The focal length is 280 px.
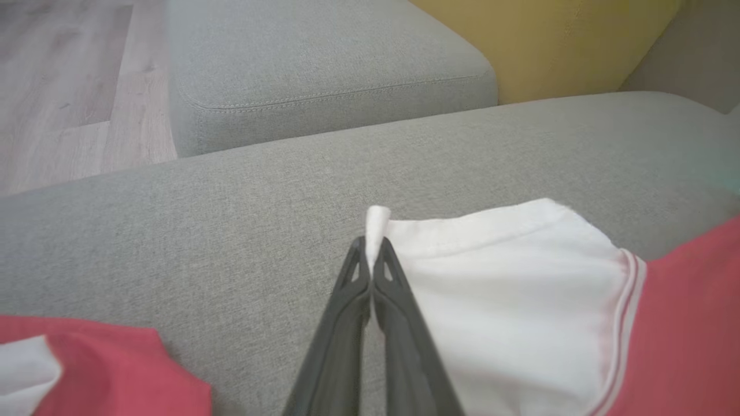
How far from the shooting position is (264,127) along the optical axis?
1.222 feet

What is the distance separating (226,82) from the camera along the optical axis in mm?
365

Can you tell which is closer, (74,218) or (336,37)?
(74,218)

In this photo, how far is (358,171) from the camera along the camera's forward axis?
236 millimetres

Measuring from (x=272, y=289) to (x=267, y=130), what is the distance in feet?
0.91

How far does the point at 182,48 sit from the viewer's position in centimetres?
42.9

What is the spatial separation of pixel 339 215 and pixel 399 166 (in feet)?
0.25

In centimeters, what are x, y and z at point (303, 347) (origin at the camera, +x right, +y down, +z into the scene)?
(-3.4, 6.5, 14.4)

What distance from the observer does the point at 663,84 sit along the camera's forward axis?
567 millimetres

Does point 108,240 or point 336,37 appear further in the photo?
point 336,37

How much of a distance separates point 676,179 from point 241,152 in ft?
1.37

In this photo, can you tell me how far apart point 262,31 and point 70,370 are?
1.616ft

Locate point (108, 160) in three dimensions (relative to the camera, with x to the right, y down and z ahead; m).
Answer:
(-0.694, -0.162, 0.724)

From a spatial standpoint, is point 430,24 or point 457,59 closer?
point 457,59

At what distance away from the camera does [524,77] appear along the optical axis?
0.54 meters

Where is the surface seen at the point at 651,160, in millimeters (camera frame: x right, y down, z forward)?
(291, -62, 280)

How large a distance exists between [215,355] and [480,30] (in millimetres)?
706

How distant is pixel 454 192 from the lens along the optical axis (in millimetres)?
224

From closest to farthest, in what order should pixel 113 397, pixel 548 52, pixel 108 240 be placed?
pixel 113 397
pixel 108 240
pixel 548 52

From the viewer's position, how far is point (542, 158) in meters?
0.26

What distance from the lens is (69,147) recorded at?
2.428 feet

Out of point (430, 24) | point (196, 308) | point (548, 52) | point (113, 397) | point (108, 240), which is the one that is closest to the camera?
point (113, 397)

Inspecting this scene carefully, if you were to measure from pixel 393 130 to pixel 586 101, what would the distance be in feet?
0.97
